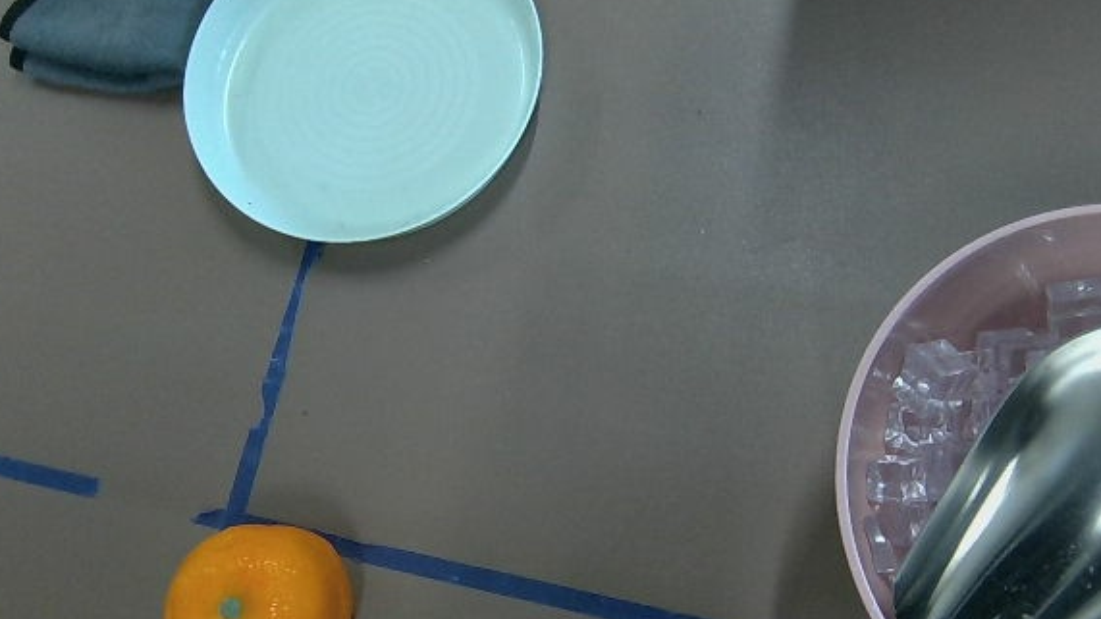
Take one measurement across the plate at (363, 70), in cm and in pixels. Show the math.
True span ≈ 18.4 cm
Opposite edges: (186, 83), (538, 83)
Span in the image = 538 − 186 = 352 px
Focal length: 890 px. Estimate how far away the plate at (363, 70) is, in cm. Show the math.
Distance from the camera = focal length × true span ÷ span in the image = 890 × 18.4 ÷ 352 = 46.5 cm
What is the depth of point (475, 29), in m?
0.464
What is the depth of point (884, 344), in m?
0.317
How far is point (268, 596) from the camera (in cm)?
36.2
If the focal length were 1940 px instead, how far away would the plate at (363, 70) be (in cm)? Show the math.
Distance from the camera = focal length × true span ÷ span in the image = 1940 × 18.4 ÷ 352 = 101.4 cm
